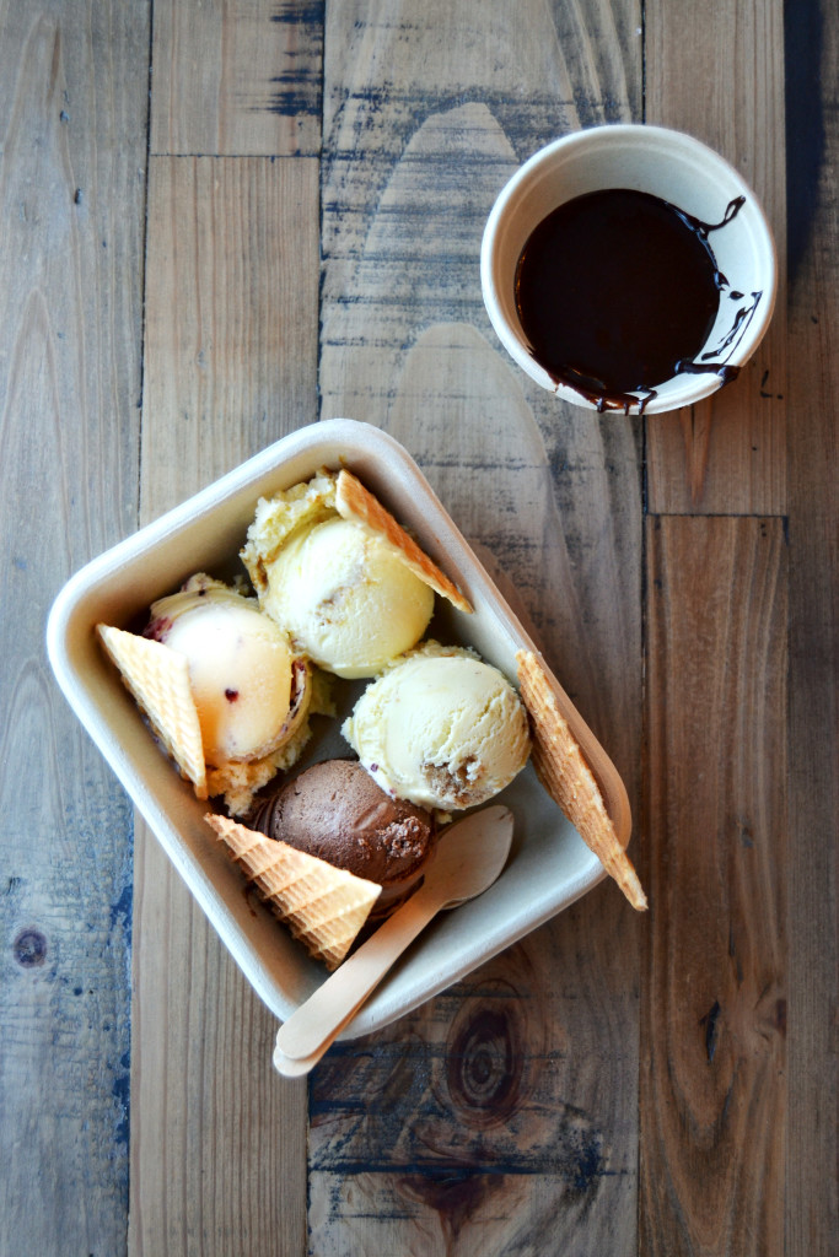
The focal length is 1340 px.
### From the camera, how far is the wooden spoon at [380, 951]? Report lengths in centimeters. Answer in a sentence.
Relative to the camera, the wooden spoon at [380, 951] sits at a depth of 43.3 centimeters.

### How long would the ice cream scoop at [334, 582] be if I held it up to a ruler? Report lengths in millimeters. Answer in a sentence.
Based on the photo, the length of the ice cream scoop at [334, 582] is estimated at 67 millimeters.

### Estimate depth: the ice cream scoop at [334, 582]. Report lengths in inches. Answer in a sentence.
Looking through the camera, the ice cream scoop at [334, 582] is about 16.8 inches away.

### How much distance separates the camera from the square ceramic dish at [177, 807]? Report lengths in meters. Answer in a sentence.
The square ceramic dish at [177, 807] has a depth from the camera of 0.422 meters.

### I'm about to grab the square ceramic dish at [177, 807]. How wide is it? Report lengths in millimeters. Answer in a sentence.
The width across the square ceramic dish at [177, 807] works out to 132 millimeters.

